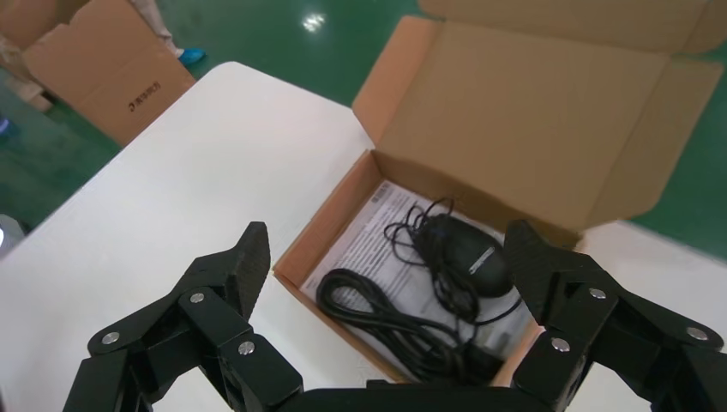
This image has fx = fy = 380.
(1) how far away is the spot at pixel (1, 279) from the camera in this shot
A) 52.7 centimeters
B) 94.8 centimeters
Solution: A)
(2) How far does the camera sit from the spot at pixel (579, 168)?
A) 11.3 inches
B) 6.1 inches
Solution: A)
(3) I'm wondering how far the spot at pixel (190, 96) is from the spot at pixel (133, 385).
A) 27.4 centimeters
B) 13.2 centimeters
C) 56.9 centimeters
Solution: C)
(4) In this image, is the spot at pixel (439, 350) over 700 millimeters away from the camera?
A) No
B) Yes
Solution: A)
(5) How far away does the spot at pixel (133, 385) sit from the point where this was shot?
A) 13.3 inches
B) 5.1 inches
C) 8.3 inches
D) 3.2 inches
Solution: D)
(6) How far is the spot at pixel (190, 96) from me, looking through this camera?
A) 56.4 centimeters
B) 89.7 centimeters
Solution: A)
